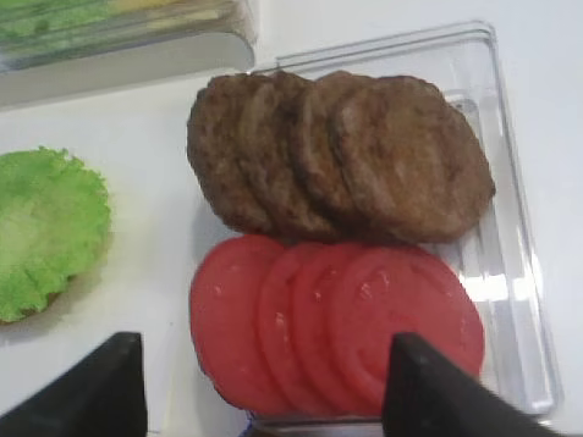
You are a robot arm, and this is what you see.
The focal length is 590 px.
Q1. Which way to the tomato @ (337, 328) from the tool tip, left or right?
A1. Right

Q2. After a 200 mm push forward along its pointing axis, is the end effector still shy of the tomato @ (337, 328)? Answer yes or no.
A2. No

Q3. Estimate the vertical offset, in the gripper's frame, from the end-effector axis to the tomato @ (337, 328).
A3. Down: 64 mm

